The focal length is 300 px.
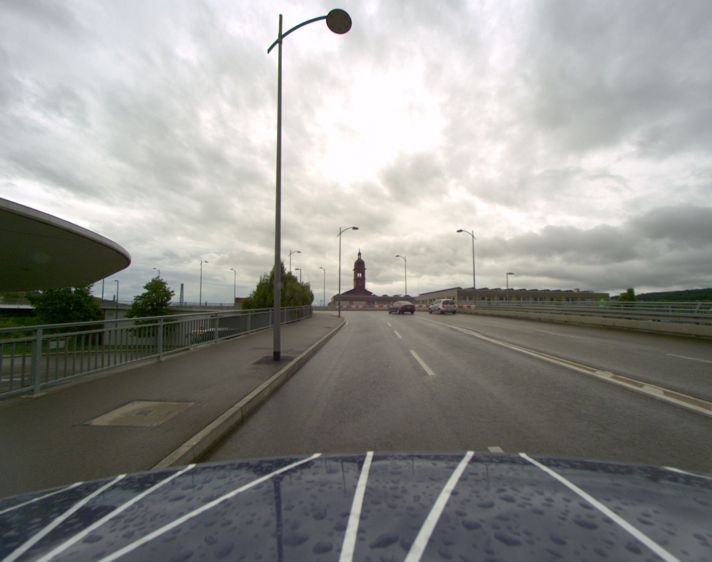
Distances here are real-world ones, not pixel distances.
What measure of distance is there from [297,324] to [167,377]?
1210 centimetres

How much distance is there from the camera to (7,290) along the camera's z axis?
24653 millimetres

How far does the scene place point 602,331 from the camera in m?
13.3

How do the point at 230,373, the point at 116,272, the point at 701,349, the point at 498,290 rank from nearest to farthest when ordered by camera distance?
the point at 230,373 → the point at 701,349 → the point at 116,272 → the point at 498,290

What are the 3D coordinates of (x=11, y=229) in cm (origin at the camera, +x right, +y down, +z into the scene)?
(-1014, -147, 948)

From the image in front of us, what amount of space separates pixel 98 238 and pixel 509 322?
2130 cm

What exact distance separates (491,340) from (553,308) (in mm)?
13804

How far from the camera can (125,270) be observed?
728 inches

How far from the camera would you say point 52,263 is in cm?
1319

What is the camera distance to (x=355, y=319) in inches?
1050

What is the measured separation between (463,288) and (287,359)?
65.1m

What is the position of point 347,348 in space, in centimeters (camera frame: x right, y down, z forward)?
(-26, 240, 1047)

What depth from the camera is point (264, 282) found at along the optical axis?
19210 millimetres

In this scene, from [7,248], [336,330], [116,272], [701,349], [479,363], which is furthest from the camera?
[116,272]

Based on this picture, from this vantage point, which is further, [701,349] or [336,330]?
[336,330]

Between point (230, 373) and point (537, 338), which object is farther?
point (537, 338)

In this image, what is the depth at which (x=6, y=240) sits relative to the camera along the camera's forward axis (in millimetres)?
10085

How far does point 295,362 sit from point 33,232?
9.41 meters

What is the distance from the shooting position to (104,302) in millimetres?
53102

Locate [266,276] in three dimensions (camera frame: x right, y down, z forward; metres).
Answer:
(-5.59, -0.27, 19.29)

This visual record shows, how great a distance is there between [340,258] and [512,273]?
18589 millimetres

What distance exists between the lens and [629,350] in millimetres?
8493

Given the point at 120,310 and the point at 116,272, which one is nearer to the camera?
the point at 116,272
